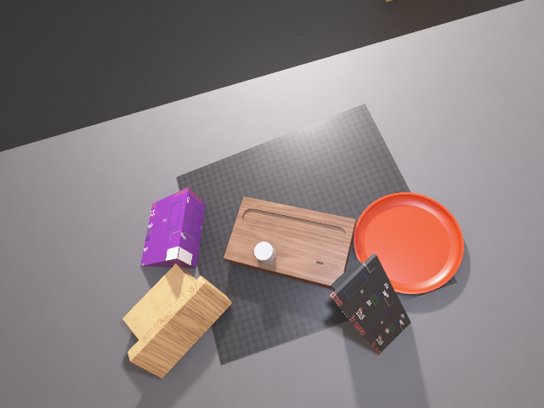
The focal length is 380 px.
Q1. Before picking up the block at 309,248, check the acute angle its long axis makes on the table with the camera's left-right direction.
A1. approximately 16°

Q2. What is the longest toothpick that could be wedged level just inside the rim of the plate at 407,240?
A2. approximately 6.8 inches

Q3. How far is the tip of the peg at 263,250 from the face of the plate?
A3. approximately 1.1 inches

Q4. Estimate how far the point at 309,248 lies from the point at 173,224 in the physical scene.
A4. approximately 10.0 inches

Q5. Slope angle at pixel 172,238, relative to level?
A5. approximately 36°

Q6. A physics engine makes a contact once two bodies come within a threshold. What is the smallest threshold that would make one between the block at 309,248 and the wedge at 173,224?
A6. approximately 2.6 inches

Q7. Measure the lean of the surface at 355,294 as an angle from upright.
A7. approximately 23°

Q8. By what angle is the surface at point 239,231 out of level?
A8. approximately 0°

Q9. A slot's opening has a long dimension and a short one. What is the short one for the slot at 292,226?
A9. approximately 1.3 inches

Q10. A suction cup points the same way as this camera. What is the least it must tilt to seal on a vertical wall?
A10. approximately 66°

